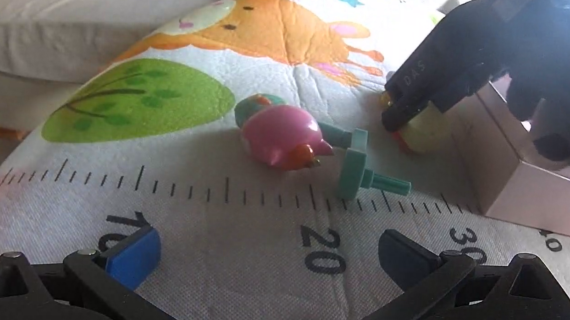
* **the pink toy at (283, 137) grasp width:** 4.7 centimeters.
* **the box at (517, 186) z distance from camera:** 19.0 centimeters.
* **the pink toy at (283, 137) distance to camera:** 19.6 centimeters.
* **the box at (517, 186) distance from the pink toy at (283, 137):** 16.6 centimeters.
